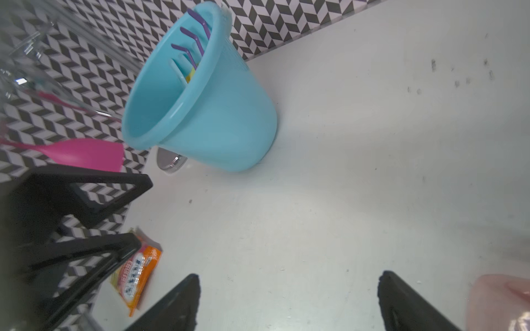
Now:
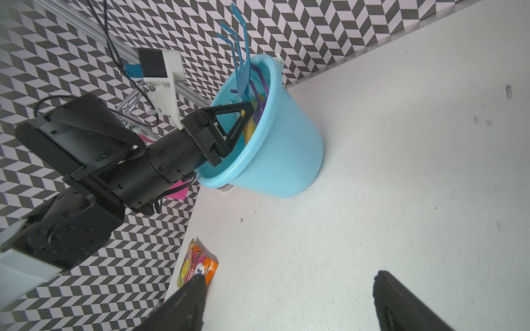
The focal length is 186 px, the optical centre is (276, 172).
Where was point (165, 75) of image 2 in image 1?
moved
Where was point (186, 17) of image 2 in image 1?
out of view
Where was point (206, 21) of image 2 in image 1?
out of view
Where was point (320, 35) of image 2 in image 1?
[276, 5]
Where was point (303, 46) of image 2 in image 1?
[258, 16]
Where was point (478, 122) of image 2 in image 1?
[411, 92]
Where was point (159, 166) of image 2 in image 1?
moved
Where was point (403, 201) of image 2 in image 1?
[348, 165]
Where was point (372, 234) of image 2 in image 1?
[321, 199]
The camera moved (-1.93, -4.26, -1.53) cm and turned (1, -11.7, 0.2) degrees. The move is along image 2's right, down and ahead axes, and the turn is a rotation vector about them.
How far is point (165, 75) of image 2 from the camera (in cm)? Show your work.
In image 1: it moved, so can't triangulate
Depth: about 23.4 cm
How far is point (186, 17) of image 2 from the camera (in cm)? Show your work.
In image 1: out of view, so can't triangulate
Depth: about 45.4 cm
